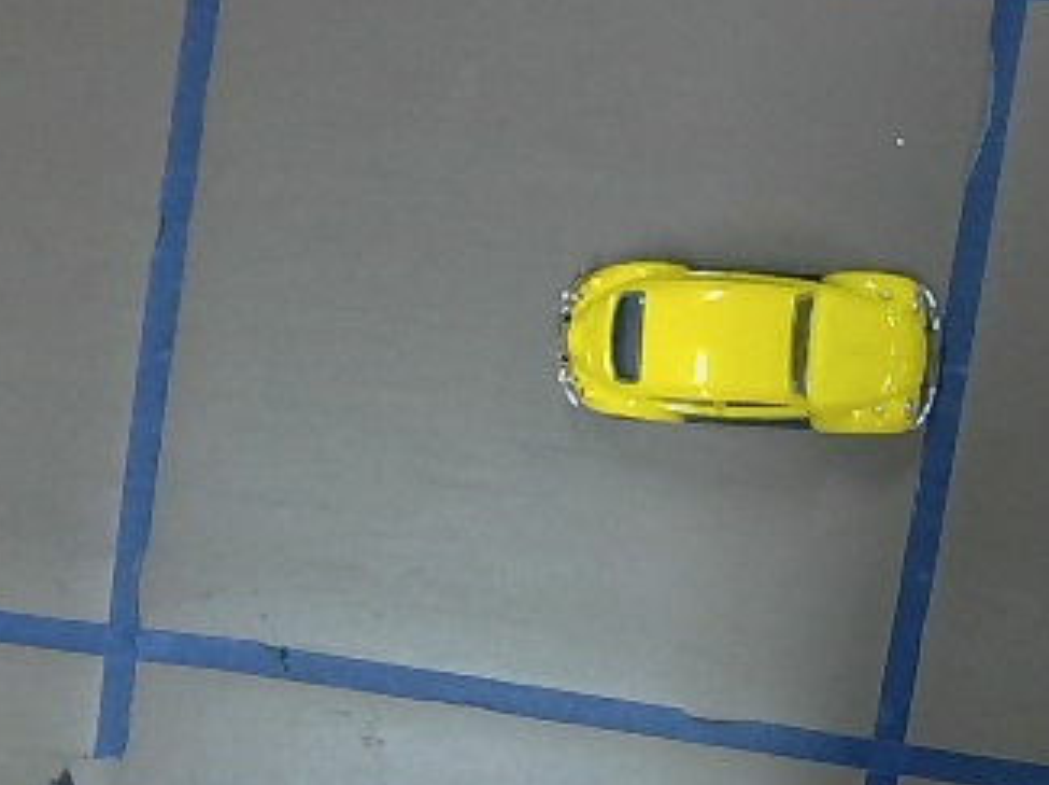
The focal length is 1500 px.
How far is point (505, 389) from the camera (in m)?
0.462
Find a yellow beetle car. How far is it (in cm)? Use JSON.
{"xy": [663, 340], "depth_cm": 42.6}
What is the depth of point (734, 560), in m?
0.465
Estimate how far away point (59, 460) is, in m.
0.465
